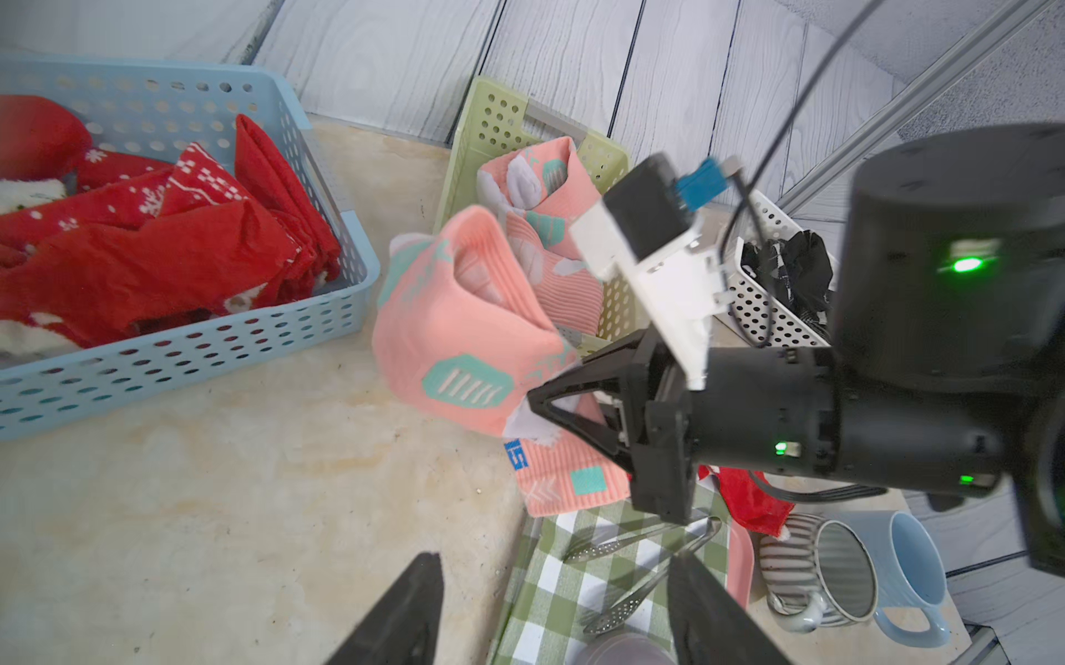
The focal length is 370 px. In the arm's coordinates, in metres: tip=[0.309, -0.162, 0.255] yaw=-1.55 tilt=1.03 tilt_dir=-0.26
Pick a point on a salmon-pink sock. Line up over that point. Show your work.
Salmon-pink sock: pixel (461, 322)
Where the gripper would land: (415, 565)
Error right in the image ≈ -0.017 m (measured in the arm's xy plane; from this camera angle, the point appears right of the landing spot)
Error up in the image ≈ 0.096 m
Image right, in the arm's axes = (cos(yaw), sin(yaw)) = (cos(-1.55), sin(-1.55)) = (0.021, -1.000)
Image up, in the arm's axes = (-sin(yaw), cos(yaw)) = (1.000, 0.021)
Move = error right · image right + error up · image up = -0.017 · (0.021, -1.000) + 0.096 · (1.000, 0.021) = (0.096, 0.019) m
Target = tip + move = (0.309, -0.162) + (0.096, 0.019) = (0.405, -0.143) m
Distance to move = √(0.096² + 0.019²) = 0.098 m
Lined up to begin with (within 0.02 m)? 0.098 ≥ 0.02, so no
